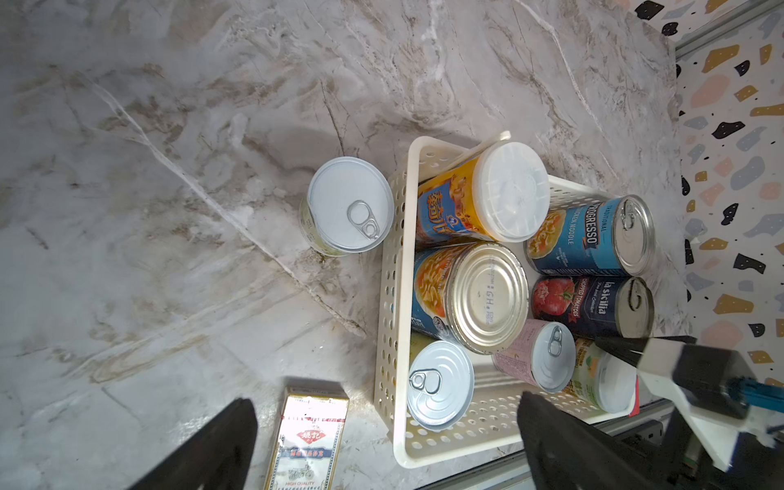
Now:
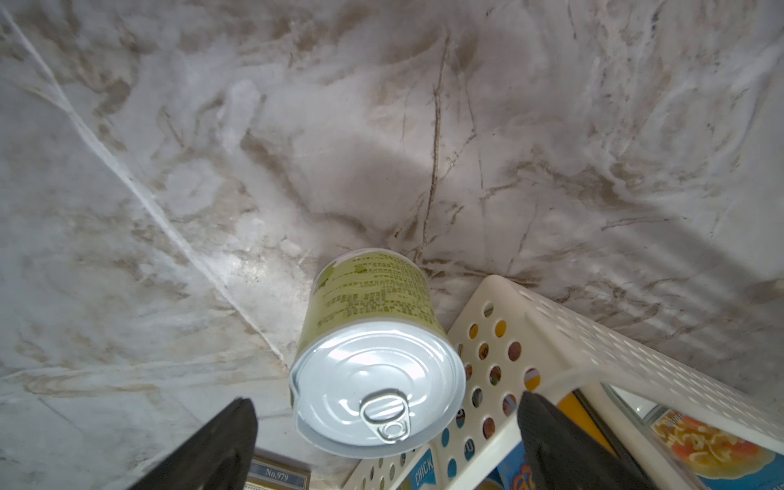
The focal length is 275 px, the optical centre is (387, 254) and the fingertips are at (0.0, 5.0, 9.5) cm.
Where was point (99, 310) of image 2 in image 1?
[160, 274]
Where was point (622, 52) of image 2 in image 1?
[389, 75]
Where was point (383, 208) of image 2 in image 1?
[321, 158]
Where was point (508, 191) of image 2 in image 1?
[376, 136]
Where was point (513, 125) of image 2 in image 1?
[363, 108]
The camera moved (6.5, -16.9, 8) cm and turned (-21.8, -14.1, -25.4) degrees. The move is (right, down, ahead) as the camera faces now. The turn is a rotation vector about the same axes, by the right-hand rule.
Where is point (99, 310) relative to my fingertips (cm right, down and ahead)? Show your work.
In image 1: (160, 274)
Lens distortion: small
Corrected for the turn = (160, 274) rotated by (21.8, 14.1, 25.4) degrees = (273, 92)
Parallax in y = 92 - 310 = -218 px
Pixels from centre = 92 - 254 = -162 px
Depth = (focal length * move down - pixels from centre * move ahead) / parallax = (275 * (-16.9) - (-162) * 8) / (-218) = (-4647.5 - (-1296)) / (-218) = -3351.5 / (-218) = 15.4 cm
Right of the camera ~ -16.1 cm
Down from the camera ~ 2.9 cm
Offset = (right, down, depth) - fingertips = (-16.1, 2.9, 15.4) - (0.0, 5.0, 9.5) = (-16.1, -2.1, 5.9) cm
Between the fingers? no
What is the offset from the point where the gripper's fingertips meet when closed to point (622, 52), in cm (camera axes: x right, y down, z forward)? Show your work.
In image 1: (389, 75)
Lens distortion: small, but non-square pixels can throw off triangulation
Depth by eye ~ 12.4 cm
Right of the camera ~ 10.6 cm
Down from the camera ~ -8.5 cm
Offset = (right, down, depth) - fingertips = (10.6, -8.5, 12.4) - (0.0, 5.0, 9.5) = (10.6, -13.5, 2.9) cm
Between the fingers? no
